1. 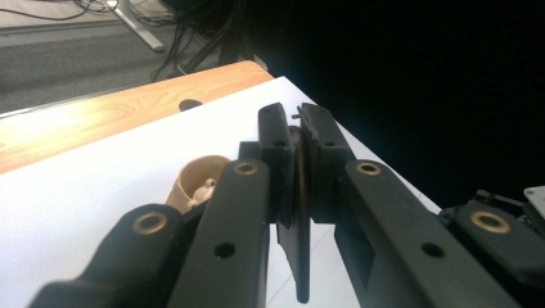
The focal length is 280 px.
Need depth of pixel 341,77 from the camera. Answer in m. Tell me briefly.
1.21 m or so.
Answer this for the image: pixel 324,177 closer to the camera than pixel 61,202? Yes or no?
yes
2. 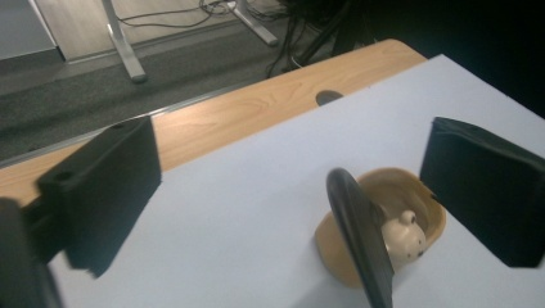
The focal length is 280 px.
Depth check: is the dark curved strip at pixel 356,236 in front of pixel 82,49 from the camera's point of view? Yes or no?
yes
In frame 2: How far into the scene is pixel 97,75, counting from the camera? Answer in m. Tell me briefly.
The depth is 1.30 m.
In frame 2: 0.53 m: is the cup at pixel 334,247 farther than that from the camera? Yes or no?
no
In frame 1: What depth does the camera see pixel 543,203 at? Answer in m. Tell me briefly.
0.32 m or so.
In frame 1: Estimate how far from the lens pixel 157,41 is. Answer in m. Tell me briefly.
Approximately 1.61 m.
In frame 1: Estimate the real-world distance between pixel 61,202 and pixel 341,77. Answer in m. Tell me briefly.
Approximately 1.12 m.
